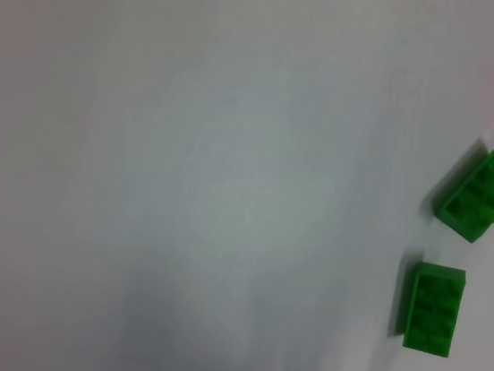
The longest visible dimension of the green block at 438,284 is 32mm.
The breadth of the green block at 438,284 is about 16mm.
